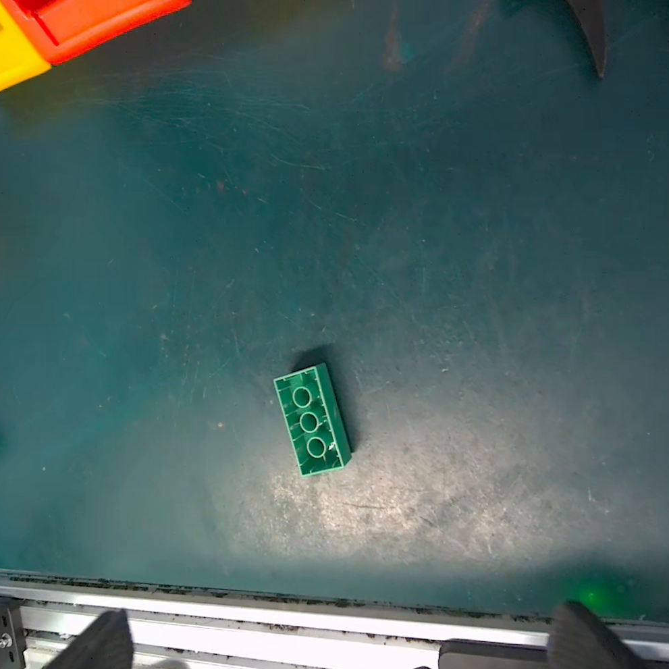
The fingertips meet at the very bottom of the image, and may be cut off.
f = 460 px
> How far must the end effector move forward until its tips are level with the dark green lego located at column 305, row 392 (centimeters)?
20.1
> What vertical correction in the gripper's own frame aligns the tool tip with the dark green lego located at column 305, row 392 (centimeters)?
5.7 down
